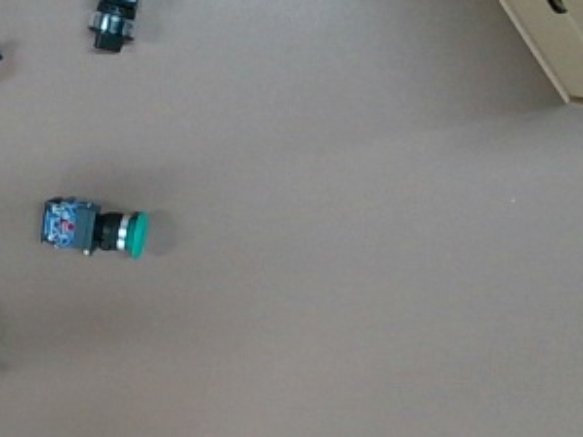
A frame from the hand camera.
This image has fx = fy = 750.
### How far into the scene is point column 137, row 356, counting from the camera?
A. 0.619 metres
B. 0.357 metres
A.

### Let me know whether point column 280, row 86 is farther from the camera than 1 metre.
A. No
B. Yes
A.

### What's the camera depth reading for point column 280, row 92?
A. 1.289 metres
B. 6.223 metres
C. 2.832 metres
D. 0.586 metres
D.

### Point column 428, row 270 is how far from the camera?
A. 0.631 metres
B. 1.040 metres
A.

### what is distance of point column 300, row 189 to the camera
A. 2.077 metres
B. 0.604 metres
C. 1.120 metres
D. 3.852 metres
B.

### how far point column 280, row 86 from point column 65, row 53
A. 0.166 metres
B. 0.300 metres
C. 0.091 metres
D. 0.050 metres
A.

